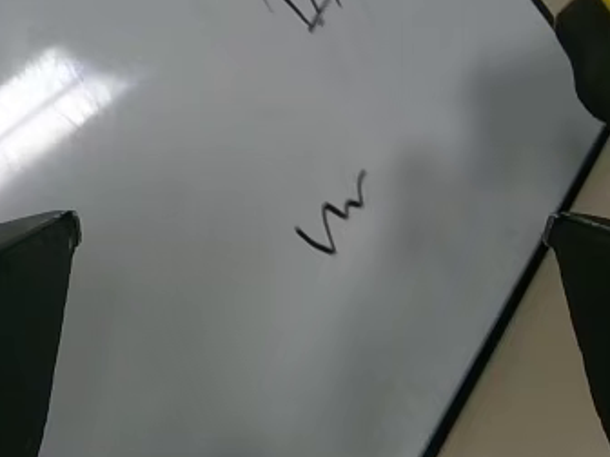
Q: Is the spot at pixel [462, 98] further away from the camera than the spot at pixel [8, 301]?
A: yes
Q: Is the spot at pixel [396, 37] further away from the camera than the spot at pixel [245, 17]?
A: yes
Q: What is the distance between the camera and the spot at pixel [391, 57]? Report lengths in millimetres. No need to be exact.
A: 243 millimeters
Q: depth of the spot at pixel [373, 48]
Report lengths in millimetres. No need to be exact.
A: 239 millimeters
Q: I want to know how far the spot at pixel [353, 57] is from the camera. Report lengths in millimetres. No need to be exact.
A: 232 millimeters
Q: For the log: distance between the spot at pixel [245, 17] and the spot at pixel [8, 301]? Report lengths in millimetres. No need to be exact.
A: 151 millimeters
